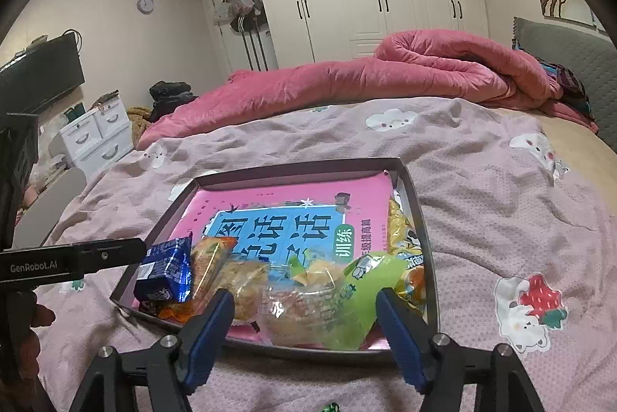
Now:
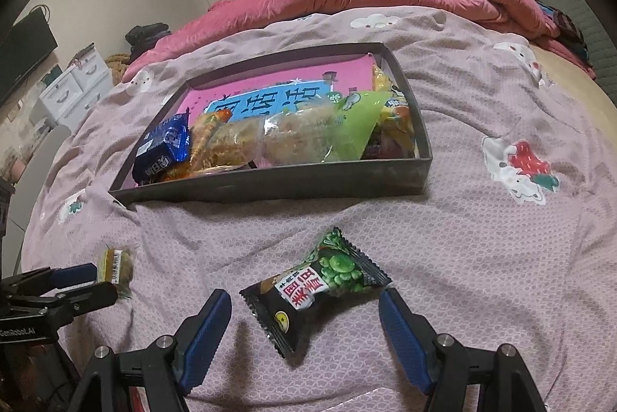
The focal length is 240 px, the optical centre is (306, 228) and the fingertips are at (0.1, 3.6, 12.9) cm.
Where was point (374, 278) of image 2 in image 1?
out of view
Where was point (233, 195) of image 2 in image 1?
[235, 349]
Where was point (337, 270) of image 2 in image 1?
out of view
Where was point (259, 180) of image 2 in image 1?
[261, 349]
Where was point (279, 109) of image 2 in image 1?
[287, 244]
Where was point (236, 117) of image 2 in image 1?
[241, 244]
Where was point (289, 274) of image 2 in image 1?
out of view
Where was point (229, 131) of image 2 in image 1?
[232, 280]
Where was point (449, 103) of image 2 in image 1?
[466, 241]
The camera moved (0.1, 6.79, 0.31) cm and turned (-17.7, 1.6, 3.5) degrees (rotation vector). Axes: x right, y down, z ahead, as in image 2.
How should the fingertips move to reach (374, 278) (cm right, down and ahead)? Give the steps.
In image 1: out of view, so can't triangulate
Depth by eye ≈ 11.8 cm
Right of the camera ≈ 3.5 cm
Down from the camera ≈ 2.6 cm
Offset = (right, down, depth) - fingertips = (3.5, 2.6, 11.8) - (0.1, 3.6, 12.9) = (3.4, -1.0, -1.1) cm
Between the fingers? maybe
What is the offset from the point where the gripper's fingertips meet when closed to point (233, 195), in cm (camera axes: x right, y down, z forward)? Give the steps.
In image 1: (235, 349)
Lens distortion: too large to triangulate
Depth by eye ≈ 17.7 cm
Right of the camera ≈ -5.7 cm
Down from the camera ≈ -2.5 cm
Offset = (right, down, depth) - fingertips = (-5.7, -2.5, 17.7) - (0.1, 3.6, 12.9) = (-5.8, -6.1, 4.8) cm
Between the fingers? no
